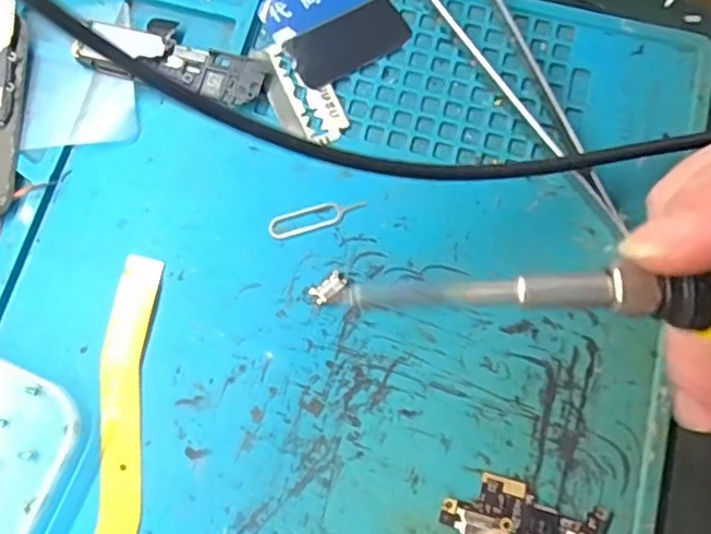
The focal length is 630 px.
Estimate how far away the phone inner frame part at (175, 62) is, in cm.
22.2
